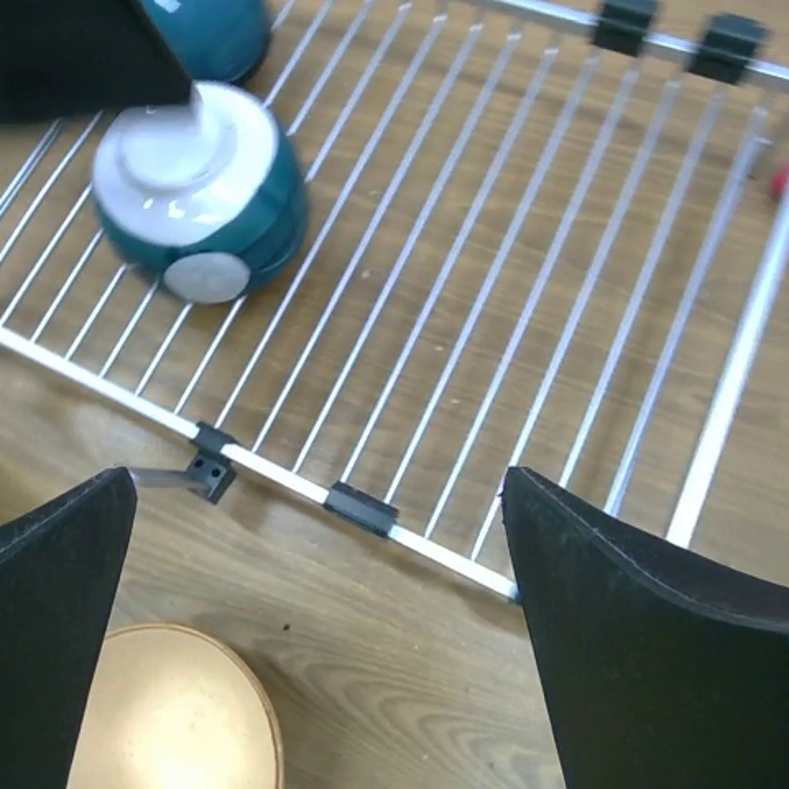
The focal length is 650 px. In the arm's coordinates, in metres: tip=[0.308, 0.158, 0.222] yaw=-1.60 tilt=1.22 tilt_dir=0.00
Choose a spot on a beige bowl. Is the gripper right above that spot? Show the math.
Beige bowl: pixel (178, 715)
Going straight down, the gripper lands at: (369, 567)
Error right in the image: about -0.098 m
Error up in the image: about -0.071 m
Image right, in the arm's axes = (cos(yaw), sin(yaw)) = (cos(-1.60), sin(-1.60)) = (-0.029, -1.000)
Image up, in the arm's axes = (-sin(yaw), cos(yaw)) = (1.000, -0.029)
Move = error right * image right + error up * image up = -0.098 * (-0.029, -1.000) + (-0.071) * (1.000, -0.029) = (-0.068, 0.100) m
New position = tip + move = (0.308, 0.158) + (-0.068, 0.100) = (0.240, 0.258) m
Distance to move = sqrt((-0.068)^2 + 0.100^2) = 0.121 m
Lined up (within 0.02 m)? 0.121 >= 0.02, so no
